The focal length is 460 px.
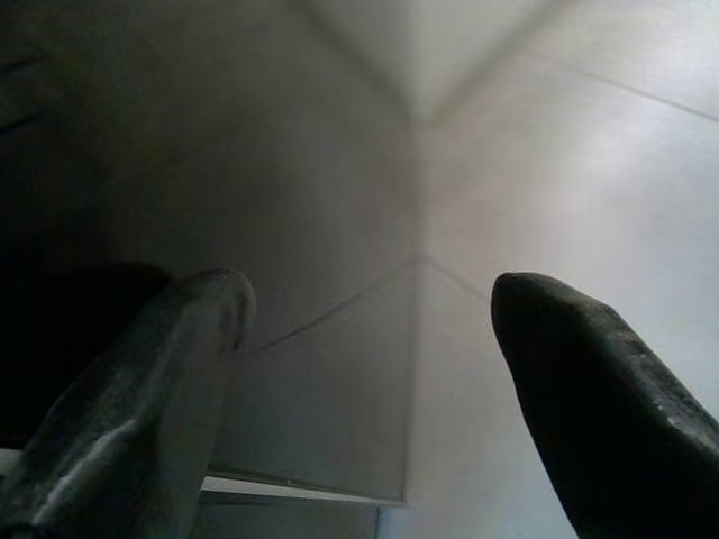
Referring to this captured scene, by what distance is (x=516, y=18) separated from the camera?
0.874m

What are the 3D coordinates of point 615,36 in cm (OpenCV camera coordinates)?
(47.4, -42.3, 84.2)

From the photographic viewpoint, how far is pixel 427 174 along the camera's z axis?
899 mm

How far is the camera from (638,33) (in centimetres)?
83.1

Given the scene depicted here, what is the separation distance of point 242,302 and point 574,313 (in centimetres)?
6.2

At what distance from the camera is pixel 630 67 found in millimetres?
823

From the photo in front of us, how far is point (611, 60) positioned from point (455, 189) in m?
0.369

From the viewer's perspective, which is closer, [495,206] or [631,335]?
[631,335]

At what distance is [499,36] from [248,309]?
38.18 inches

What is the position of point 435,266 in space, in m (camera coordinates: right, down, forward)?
(0.136, 0.004, 0.819)

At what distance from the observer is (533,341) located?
0.082 m

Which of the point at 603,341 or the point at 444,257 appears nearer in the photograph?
the point at 603,341

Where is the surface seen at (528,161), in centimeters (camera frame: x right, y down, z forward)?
(31.7, -19.4, 85.4)

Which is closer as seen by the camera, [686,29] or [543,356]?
[543,356]

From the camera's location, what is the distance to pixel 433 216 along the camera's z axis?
0.861 meters

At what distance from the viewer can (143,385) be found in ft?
0.195

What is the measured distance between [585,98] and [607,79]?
4.6 centimetres

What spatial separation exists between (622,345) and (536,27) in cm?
100.5

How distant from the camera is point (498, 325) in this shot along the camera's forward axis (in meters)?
0.098

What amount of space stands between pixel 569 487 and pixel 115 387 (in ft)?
0.222

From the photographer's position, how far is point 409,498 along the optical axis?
663 millimetres
